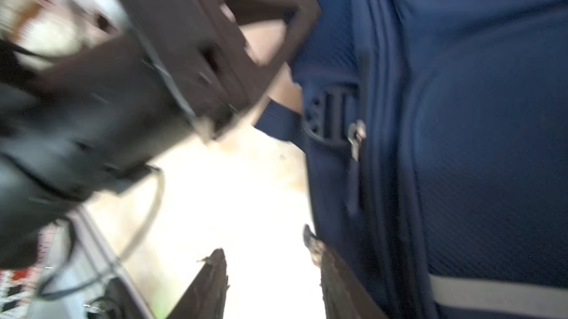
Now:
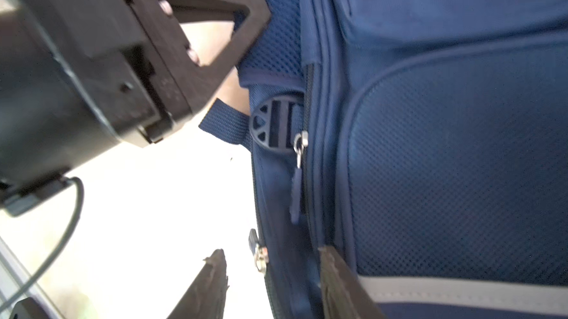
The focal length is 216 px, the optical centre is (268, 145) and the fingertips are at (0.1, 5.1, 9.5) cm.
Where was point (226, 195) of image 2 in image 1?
[279, 191]
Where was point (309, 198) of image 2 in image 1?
[368, 191]
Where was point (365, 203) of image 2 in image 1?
[436, 196]
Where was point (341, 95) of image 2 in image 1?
[401, 80]
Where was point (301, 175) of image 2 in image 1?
[359, 168]
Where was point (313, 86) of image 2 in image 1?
[369, 73]
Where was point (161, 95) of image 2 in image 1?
[227, 88]
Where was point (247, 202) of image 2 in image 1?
[299, 198]
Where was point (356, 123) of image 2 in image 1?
[421, 109]
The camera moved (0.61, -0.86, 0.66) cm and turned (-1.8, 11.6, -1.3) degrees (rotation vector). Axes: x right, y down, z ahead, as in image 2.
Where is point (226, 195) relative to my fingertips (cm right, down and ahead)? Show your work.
Same point in image 1: (279, 191)
Lens distortion: small
With the camera's turn undone = (279, 191) rotated by (1.8, -11.6, 1.3) degrees = (234, 184)
Parallax in y = 184 − 195 = -11 px
Pixels from centre = 184 − 145 = 39 px
Depth = (focal length × move down − pixels from centre × move ahead) / parallax = (216 × (-0.86) − 39 × 0.66) / (-11) = (-185.76 − 25.74) / (-11) = -211.5 / (-11) = 19.2 cm
Right of the camera ≈ -3.7 cm
Down from the camera ≈ 4.2 cm
Offset = (right, down, depth) − fingertips = (-3.7, 4.2, 19.2) − (0.1, 5.1, 9.5) = (-3.8, -0.9, 9.7) cm
Between the fingers? no
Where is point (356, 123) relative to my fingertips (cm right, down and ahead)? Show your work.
Same point in image 1: (421, 109)
Lens distortion: small
With the camera's turn undone = (421, 109) rotated by (1.8, -11.6, 1.3) degrees = (364, 109)
Parallax in y = 109 − 123 = -14 px
Pixels from centre = 109 − 145 = -36 px
Depth = (focal length × move down − pixels from centre × move ahead) / parallax = (216 × (-0.86) − (-36) × 0.66) / (-14) = (-185.76 − (-23.76)) / (-14) = -162 / (-14) = 11.6 cm
Right of the camera = (x − centre x) × depth / focal length = (356 − 268) × 11.6 / 216 = 4.7 cm
Down from the camera = (y − centre y) × depth / focal length = (123 − 145) × 11.6 / 216 = -1.2 cm
Offset = (right, down, depth) − fingertips = (4.7, -1.2, 11.6) − (0.1, 5.1, 9.5) = (4.6, -6.3, 2.1) cm
Between the fingers? no
